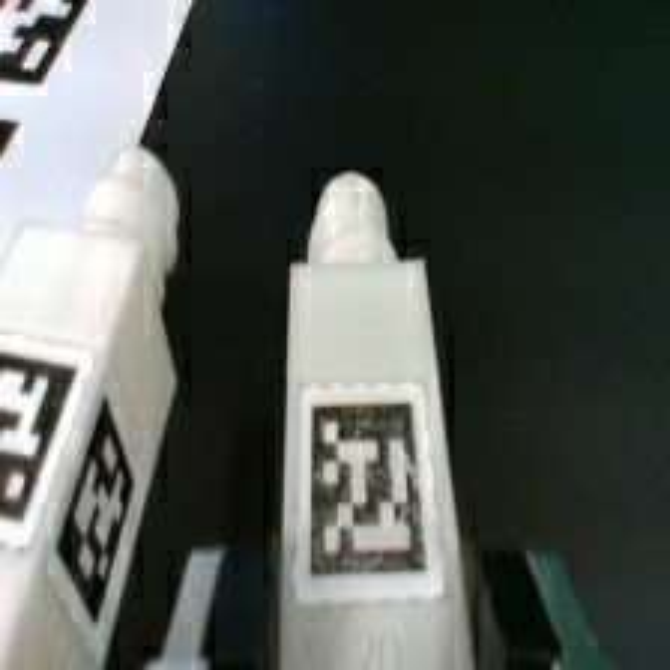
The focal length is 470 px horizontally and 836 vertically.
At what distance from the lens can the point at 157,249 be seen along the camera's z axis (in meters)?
0.121

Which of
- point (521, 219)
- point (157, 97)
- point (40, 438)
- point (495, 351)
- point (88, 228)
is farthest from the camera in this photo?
point (157, 97)

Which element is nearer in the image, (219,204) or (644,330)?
(644,330)

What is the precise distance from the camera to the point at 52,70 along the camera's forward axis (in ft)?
0.610

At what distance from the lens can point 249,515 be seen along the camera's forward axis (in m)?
0.113

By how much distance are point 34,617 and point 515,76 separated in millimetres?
181

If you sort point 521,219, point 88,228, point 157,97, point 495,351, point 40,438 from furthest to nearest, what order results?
point 157,97 → point 521,219 → point 495,351 → point 88,228 → point 40,438

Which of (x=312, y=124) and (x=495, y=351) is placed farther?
(x=312, y=124)

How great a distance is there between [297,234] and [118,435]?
0.220 ft

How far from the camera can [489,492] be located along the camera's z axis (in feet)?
0.378

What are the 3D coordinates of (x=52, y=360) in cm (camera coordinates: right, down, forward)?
(-5.7, 0.3, 9.4)

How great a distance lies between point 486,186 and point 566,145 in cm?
3.4

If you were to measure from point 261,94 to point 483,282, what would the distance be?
0.093 meters

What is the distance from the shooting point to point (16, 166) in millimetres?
163

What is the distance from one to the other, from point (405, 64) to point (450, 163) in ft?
0.126

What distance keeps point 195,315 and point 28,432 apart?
54 mm

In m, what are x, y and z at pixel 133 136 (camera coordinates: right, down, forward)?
(-0.074, -0.039, 0.170)

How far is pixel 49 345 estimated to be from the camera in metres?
0.095

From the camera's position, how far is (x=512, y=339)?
134 millimetres

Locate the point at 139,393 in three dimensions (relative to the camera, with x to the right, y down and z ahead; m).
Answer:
(-0.045, 0.008, 0.107)

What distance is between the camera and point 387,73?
0.186 metres

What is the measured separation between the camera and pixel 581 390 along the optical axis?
0.127m

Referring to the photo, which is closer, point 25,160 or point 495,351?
point 495,351
